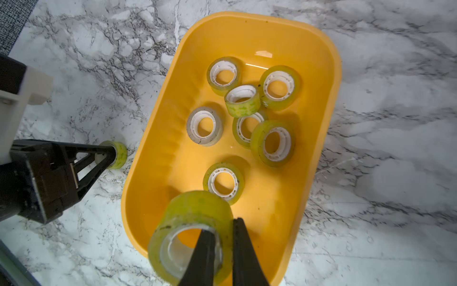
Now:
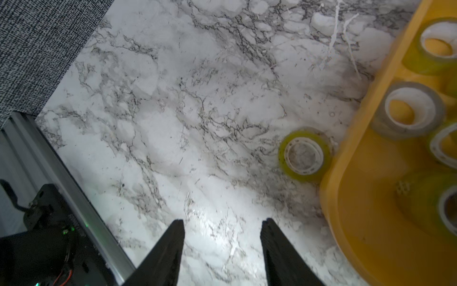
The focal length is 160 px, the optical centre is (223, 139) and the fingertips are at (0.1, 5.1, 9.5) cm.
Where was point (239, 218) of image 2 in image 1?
[117, 225]
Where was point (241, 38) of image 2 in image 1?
[114, 78]
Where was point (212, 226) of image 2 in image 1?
[98, 236]
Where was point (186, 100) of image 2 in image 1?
[75, 135]
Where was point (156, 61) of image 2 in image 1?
[50, 103]
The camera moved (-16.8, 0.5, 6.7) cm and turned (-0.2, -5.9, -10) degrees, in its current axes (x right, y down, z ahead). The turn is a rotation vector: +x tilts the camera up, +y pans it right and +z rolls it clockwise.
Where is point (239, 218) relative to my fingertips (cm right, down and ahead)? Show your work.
In image 1: (117, 225)
Lens distortion: small
Corrected for the turn = (117, 225) rotated by (0.2, 5.9, 10) degrees = (127, 202)
Shift in x = 127 − 239 = -112 px
Pixels from centre = 127 − 223 = -96 px
Depth = (focal length × move right − pixels from centre × move ahead) ÷ shift = (160 × (-16.8) − (-96) × 6.7) ÷ (-112) = (-2688 − (-643.2)) ÷ (-112) = -2044.8 ÷ (-112) = 18.3 cm
Right of the camera ≈ 1.8 cm
Down from the camera ≈ 8.4 cm
From the fingertips = (right, down, depth) − fingertips = (1.8, 8.4, 18.3) − (0.1, 5.1, 9.5) = (1.7, 3.3, 8.8) cm
Would closing now pinch that exact spot? no
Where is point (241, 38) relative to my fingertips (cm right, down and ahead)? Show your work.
In image 1: (114, 78)
Lens distortion: small
Corrected for the turn = (114, 78) rotated by (0.2, 5.9, 10) degrees = (148, 65)
Shift in x = 148 − 241 = -93 px
Pixels from centre = 148 − 223 = -75 px
Depth = (focal length × move right − pixels from centre × move ahead) ÷ shift = (160 × (-16.8) − (-75) × 6.7) ÷ (-93) = (-2688 − (-502.5)) ÷ (-93) = -2185.5 ÷ (-93) = 23.5 cm
Right of the camera ≈ 2.7 cm
Down from the camera ≈ -13.8 cm
From the fingertips = (right, down, depth) − fingertips = (2.7, -13.8, 23.5) − (0.1, 5.1, 9.5) = (2.6, -18.9, 14.0) cm
Would closing now pinch that exact spot? no
